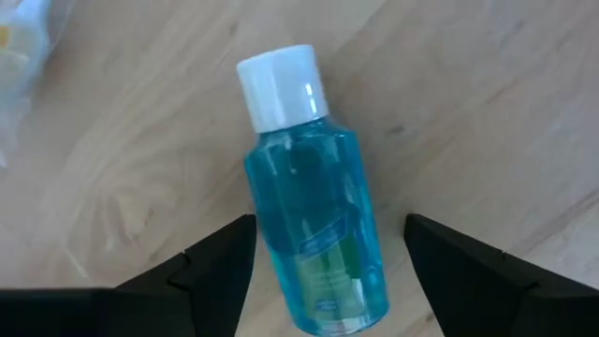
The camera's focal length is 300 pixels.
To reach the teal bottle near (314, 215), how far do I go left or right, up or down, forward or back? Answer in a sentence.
Seen from the gripper's frame, the fingertips reach the teal bottle by moving 0.7 cm to the left, 1.6 cm up and 2.4 cm back.
